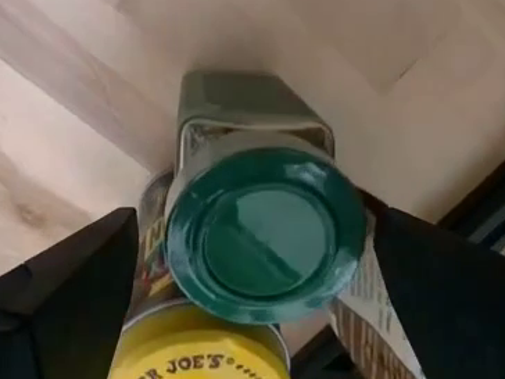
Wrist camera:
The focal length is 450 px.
<question>Taking the top-left corner as the origin, which would have the maximum y pixel coordinate, the yellow lid at pixel [200, 364] or the green lid at pixel [262, 232]?</question>
<answer>the yellow lid</answer>
<question>Scrolling through this picture from its lower end, which of the yellow lid at pixel [200, 364] or the green lid at pixel [262, 232] do you come across first?</question>
<answer>the yellow lid</answer>
